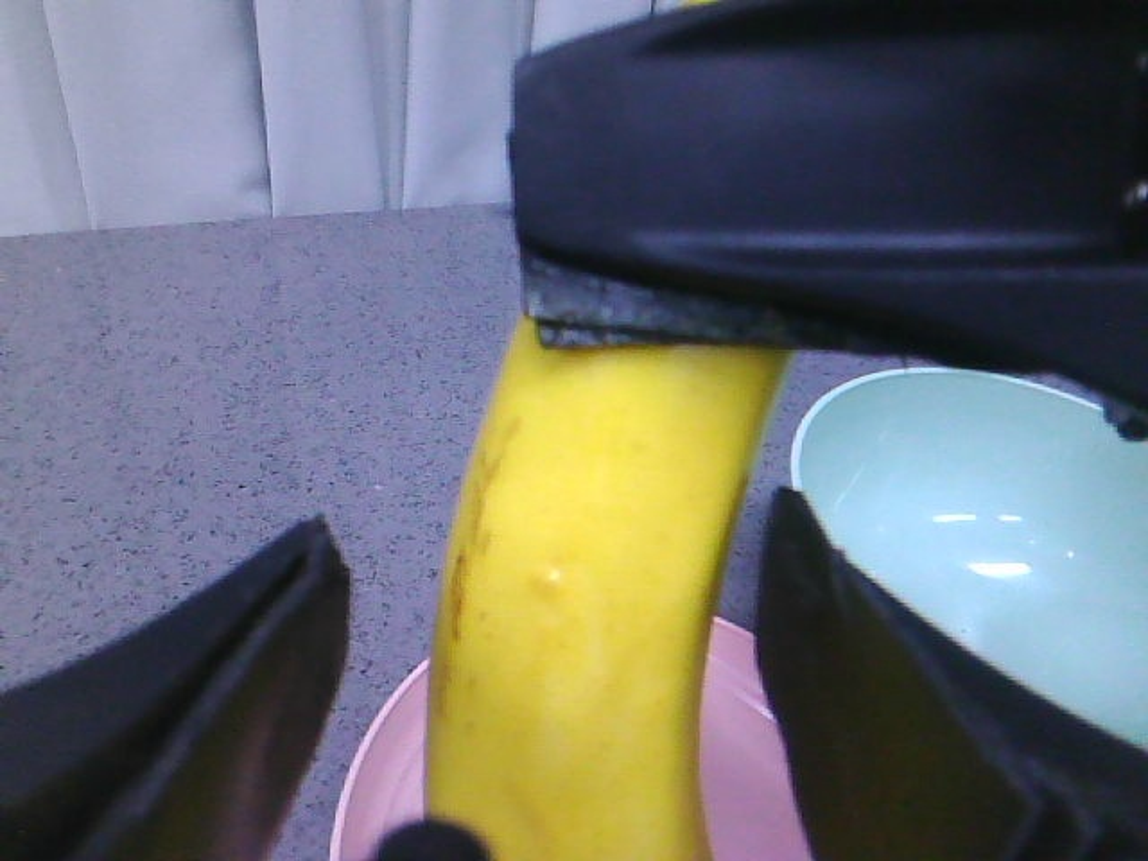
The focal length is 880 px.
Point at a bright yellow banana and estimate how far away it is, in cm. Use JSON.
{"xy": [616, 452], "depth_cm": 10.0}
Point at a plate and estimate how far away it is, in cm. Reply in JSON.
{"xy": [750, 811], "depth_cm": 32.1}
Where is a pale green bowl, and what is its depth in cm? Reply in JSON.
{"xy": [987, 494], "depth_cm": 42.0}
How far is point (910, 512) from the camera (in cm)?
42.1
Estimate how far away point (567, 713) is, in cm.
10.1
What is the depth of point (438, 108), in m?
0.642
